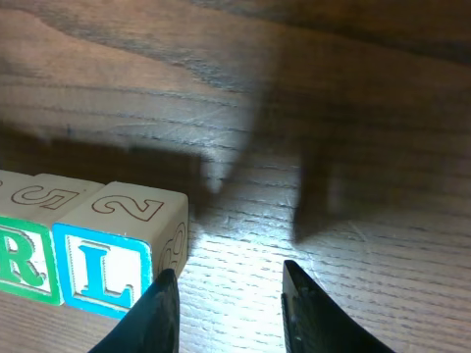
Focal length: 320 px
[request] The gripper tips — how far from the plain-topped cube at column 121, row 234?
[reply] 3.4cm
